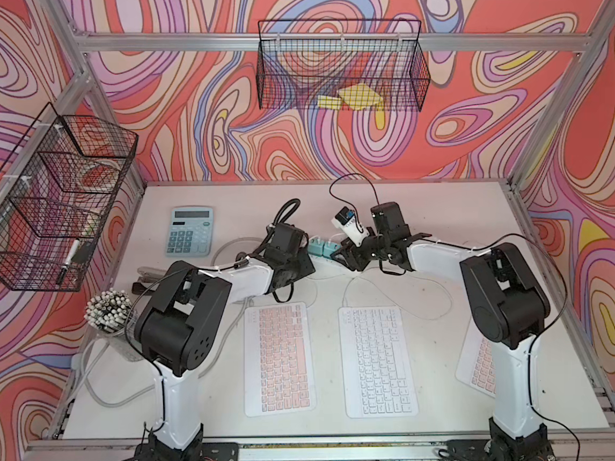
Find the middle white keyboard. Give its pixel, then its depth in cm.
(378, 370), 86.4 cm
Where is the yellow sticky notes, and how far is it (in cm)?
(360, 95), 92.6 cm
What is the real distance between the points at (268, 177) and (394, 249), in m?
0.59
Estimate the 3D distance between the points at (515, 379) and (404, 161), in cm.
74.9
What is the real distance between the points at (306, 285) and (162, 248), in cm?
40.6
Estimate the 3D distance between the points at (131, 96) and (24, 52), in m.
0.27
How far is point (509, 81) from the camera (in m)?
1.02
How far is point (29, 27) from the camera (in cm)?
79.1
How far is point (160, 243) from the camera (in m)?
1.08
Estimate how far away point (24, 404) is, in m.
0.77
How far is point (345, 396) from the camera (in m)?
0.82
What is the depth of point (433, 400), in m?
0.83
